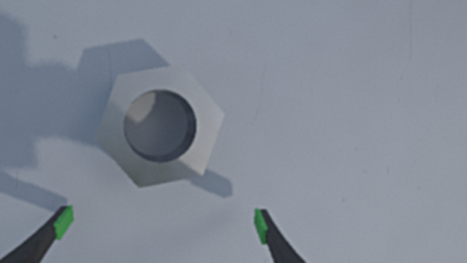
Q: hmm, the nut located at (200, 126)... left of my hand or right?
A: right
